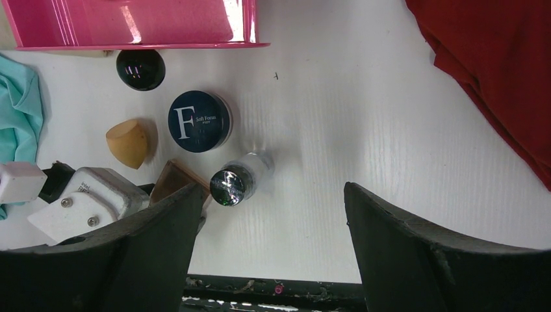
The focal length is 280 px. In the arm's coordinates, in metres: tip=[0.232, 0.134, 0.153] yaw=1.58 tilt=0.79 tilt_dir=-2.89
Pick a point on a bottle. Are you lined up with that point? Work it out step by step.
Bottle: pixel (245, 172)
Spot straight below the gripper: (306, 155)
Gap right in the picture ≈ -0.038 m
Gap up in the picture ≈ -0.006 m
Picture right, in the arm's axes = (cos(yaw), sin(yaw)) = (cos(1.58), sin(1.58)) = (-0.009, 1.000)
Picture up, in the arm's axes = (-sin(yaw), cos(yaw)) = (-1.000, -0.009)
Move = gap right × picture right + gap up × picture up = -0.038 × (-0.009, 1.000) + (-0.006) × (-1.000, -0.009) = (0.006, -0.038) m
New position = tip + move = (0.232, 0.134) + (0.006, -0.038) = (0.238, 0.096) m
Distance to move = √(0.006² + (-0.038)²) = 0.038 m
Lined up (within 0.02 m)? 0.038 ≥ 0.02, so no
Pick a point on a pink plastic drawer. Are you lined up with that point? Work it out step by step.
Pink plastic drawer: pixel (54, 24)
Spot straight below the gripper: (306, 155)
Gap right in the picture ≈ -0.172 m
Gap up in the picture ≈ 0.107 m
Picture right, in the arm's axes = (cos(yaw), sin(yaw)) = (cos(1.58), sin(1.58)) = (-0.009, 1.000)
Picture up, in the arm's axes = (-sin(yaw), cos(yaw)) = (-1.000, -0.009)
Move = gap right × picture right + gap up × picture up = -0.172 × (-0.009, 1.000) + 0.107 × (-1.000, -0.009) = (-0.105, -0.173) m
New position = tip + move = (0.232, 0.134) + (-0.105, -0.173) = (0.127, -0.039) m
Distance to move = √((-0.105)² + (-0.173)²) = 0.202 m
Lined up (within 0.02 m)? 0.202 ≥ 0.02, so no
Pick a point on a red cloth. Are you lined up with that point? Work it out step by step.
Red cloth: pixel (486, 35)
Spot straight below the gripper: (306, 155)
Gap right in the picture ≈ 0.146 m
Gap up in the picture ≈ 0.103 m
Picture right, in the arm's axes = (cos(yaw), sin(yaw)) = (cos(1.58), sin(1.58)) = (-0.009, 1.000)
Picture up, in the arm's axes = (-sin(yaw), cos(yaw)) = (-1.000, -0.009)
Move = gap right × picture right + gap up × picture up = 0.146 × (-0.009, 1.000) + 0.103 × (-1.000, -0.009) = (-0.104, 0.145) m
New position = tip + move = (0.232, 0.134) + (-0.104, 0.145) = (0.128, 0.279) m
Distance to move = √((-0.104)² + 0.145²) = 0.178 m
Lined up (within 0.02 m)? 0.178 ≥ 0.02, so no
